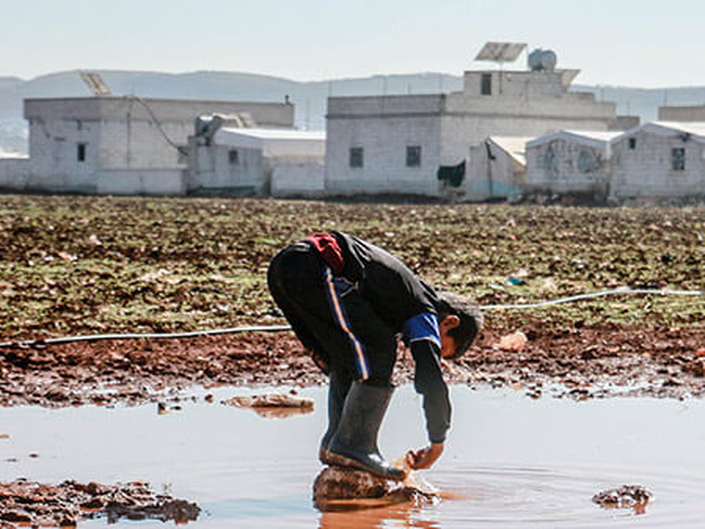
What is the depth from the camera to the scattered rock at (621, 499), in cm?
845.3
